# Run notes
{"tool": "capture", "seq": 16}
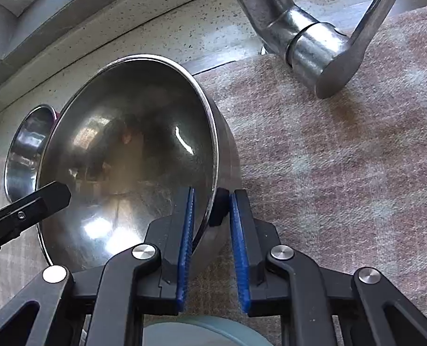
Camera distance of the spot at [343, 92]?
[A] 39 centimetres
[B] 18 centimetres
[B] 18 centimetres
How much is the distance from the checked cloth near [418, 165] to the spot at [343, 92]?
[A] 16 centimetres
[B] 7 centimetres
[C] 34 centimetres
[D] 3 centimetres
[B] 7 centimetres
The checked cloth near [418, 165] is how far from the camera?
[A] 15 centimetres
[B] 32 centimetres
[A] 15 centimetres
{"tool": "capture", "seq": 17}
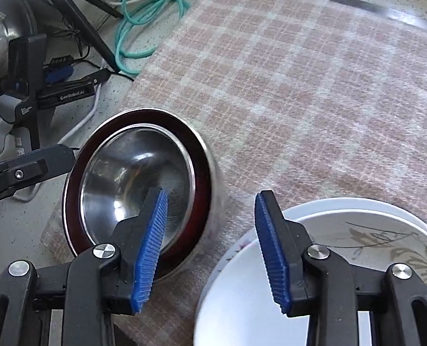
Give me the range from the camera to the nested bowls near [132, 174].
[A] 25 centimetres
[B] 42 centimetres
[A] 25 centimetres
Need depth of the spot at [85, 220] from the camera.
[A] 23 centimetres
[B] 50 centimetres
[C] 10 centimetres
[A] 23 centimetres
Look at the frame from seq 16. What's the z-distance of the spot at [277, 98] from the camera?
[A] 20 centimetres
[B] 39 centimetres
[A] 20 centimetres
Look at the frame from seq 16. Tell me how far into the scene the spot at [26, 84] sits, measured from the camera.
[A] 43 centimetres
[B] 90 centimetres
[A] 43 centimetres
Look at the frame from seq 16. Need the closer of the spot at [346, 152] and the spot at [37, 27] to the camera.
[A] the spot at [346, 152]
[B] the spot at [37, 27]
[A] the spot at [346, 152]
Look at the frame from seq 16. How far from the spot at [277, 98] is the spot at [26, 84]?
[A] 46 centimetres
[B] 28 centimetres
[A] 46 centimetres
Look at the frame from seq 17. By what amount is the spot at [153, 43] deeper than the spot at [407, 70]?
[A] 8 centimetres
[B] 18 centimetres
[B] 18 centimetres
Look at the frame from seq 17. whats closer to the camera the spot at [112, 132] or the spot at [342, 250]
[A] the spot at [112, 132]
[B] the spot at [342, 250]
[B] the spot at [342, 250]
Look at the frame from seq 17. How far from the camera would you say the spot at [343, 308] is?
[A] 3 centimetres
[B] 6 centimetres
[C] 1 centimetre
[B] 6 centimetres
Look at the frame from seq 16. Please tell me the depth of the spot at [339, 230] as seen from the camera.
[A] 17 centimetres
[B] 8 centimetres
[A] 17 centimetres
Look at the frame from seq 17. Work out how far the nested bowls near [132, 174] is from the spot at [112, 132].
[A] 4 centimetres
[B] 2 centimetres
[A] 4 centimetres
